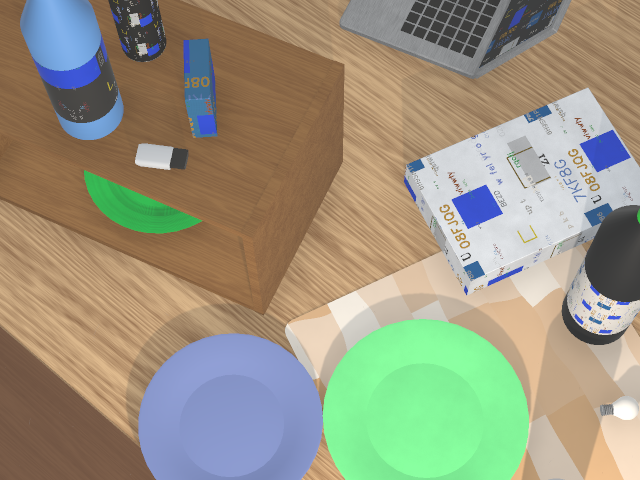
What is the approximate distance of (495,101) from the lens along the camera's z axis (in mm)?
1684

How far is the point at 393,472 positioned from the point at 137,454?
34.67 inches

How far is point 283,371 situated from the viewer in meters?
1.514

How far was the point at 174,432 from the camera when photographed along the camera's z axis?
1.492 m

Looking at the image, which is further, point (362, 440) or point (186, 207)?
point (362, 440)

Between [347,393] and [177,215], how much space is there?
0.328 metres

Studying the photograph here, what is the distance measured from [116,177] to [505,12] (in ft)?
2.165

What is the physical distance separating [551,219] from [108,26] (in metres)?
0.607

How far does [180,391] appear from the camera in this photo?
59.48 inches

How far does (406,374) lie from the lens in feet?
4.988

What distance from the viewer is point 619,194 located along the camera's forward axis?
1.564 m

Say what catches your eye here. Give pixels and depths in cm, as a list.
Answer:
- box [524, 189]: 156.8 cm

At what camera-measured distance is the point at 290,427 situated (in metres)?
1.493

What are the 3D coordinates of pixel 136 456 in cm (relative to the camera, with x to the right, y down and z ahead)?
(-34.0, 40.1, 222.9)

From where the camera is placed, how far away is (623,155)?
62.48 inches

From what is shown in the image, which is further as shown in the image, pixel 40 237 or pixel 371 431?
pixel 40 237

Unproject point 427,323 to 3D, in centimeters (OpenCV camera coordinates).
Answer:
(13.7, 10.6, 153.1)

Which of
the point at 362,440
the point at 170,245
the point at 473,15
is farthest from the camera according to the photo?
the point at 473,15
